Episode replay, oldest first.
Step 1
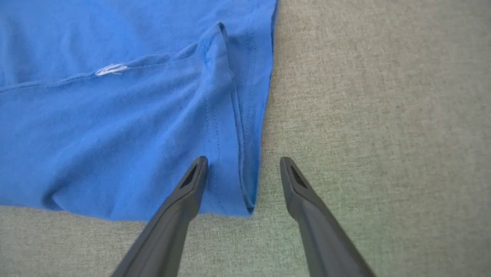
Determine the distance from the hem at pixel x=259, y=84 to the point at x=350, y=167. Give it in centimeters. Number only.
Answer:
7.6
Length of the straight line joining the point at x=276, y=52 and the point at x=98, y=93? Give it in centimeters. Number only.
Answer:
12.6
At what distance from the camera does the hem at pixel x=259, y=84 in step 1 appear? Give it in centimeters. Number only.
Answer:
12.1
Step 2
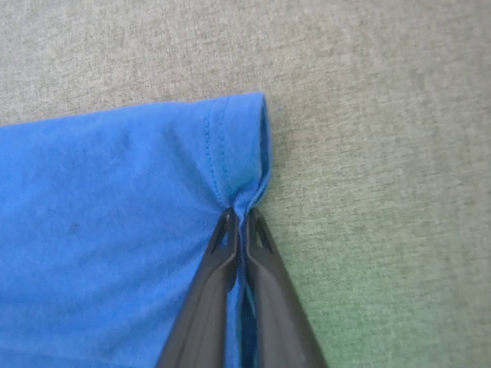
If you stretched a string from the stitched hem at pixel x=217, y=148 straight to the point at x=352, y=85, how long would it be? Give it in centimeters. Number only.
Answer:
6.0
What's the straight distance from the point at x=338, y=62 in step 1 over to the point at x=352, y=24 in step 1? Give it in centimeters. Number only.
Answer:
3.5
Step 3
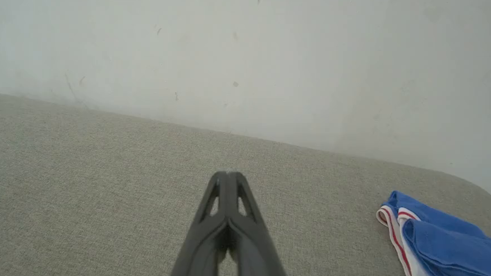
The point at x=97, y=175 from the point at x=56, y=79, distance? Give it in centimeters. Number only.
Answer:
44.4
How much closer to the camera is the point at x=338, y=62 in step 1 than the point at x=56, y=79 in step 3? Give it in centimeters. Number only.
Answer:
49.1
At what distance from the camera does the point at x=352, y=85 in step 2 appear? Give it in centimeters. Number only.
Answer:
10.1
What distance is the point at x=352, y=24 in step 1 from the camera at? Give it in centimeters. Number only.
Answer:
13.3
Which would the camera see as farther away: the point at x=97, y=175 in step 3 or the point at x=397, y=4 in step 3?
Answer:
point at x=397, y=4 in step 3
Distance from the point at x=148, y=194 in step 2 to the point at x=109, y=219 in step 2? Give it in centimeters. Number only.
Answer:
2.0
